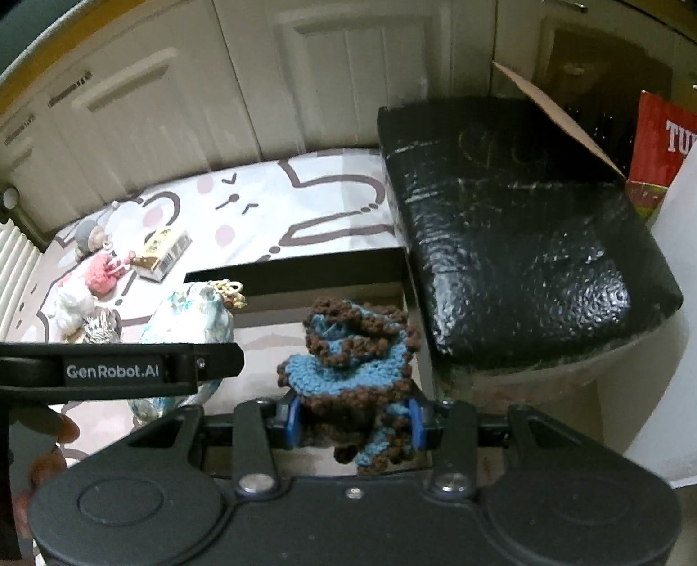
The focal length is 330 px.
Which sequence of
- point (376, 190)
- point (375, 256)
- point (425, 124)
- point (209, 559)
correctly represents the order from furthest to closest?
1. point (376, 190)
2. point (425, 124)
3. point (375, 256)
4. point (209, 559)

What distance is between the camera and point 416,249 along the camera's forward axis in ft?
0.863

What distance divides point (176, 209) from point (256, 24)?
0.296 m

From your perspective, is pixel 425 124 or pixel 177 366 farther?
pixel 425 124

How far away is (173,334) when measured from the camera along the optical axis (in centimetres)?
16.4

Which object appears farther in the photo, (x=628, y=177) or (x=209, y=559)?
(x=628, y=177)

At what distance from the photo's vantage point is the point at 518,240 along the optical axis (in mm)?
241

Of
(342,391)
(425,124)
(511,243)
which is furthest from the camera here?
(425,124)

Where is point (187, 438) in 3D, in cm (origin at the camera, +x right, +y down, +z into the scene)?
(-4.0, 3.7, 6.8)

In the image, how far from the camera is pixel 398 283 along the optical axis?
30.2 centimetres

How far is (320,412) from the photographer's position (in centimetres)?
10.6

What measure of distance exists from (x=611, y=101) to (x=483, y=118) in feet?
0.861

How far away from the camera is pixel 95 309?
0.339 m

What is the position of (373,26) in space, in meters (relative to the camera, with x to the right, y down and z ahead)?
(0.028, -0.321, 0.325)

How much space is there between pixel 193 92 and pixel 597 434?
2.460ft

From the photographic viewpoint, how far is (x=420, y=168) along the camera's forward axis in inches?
12.23

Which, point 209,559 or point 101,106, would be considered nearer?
point 209,559

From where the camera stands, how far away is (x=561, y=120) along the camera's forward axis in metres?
0.268

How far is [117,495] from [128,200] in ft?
2.023

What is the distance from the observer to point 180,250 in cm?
39.4

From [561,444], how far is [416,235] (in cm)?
22.0

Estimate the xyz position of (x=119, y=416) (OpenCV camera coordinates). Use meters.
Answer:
(-0.240, 0.133, 0.267)

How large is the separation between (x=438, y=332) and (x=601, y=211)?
0.201m
